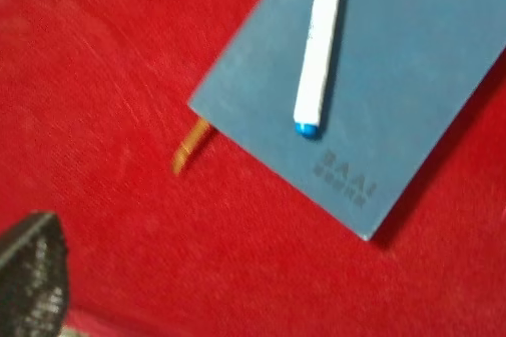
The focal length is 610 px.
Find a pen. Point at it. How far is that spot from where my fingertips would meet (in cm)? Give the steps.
Where the fingertips would meet: pixel (290, 249), depth ≈ 12.0 cm
Pen: pixel (308, 111), depth ≈ 40.4 cm
Forward = object depth - fingertip depth = 40.4 - 12.0 = 28.4 cm
Right of the fingertips ≈ 1.8 cm
Down from the fingertips ≈ -2.1 cm
Distance = √(forward² + right² + down²) = √(28.4² + 1.8² + (-2.1)²) = 28.5 cm
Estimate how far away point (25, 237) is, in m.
0.111
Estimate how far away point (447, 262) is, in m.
0.408
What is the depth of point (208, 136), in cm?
44.6
